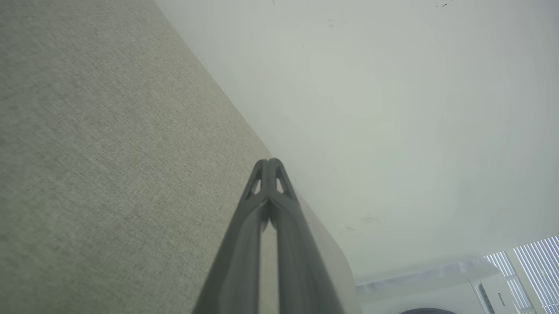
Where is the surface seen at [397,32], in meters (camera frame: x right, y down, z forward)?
(0.277, -0.276, 0.500)

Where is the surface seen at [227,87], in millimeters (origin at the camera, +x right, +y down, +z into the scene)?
(-144, -169, 590)

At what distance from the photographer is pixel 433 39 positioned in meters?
0.50

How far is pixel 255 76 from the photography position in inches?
22.42

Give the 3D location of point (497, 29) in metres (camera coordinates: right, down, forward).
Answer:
(0.511, -0.283, 0.478)

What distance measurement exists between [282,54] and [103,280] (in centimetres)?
53.2

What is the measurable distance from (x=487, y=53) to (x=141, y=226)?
0.77 m

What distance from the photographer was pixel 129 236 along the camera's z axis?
0.15 meters

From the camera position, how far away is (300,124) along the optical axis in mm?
640

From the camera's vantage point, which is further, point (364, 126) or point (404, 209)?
point (404, 209)

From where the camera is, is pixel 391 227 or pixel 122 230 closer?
pixel 122 230

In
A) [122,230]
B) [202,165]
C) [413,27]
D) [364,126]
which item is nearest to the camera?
[122,230]

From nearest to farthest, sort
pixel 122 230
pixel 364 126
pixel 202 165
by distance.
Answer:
pixel 122 230 → pixel 202 165 → pixel 364 126

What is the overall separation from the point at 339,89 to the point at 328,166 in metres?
0.26

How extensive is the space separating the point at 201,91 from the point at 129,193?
197 millimetres

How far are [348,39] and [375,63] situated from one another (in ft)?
0.31

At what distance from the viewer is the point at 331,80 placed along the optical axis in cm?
56.6

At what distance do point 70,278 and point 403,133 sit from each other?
73.0cm

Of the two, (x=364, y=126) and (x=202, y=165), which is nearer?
(x=202, y=165)

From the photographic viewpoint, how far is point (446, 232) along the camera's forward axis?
0.87 m

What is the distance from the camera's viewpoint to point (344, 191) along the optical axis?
2.542 feet

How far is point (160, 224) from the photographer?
176mm

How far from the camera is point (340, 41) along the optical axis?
51.6 cm
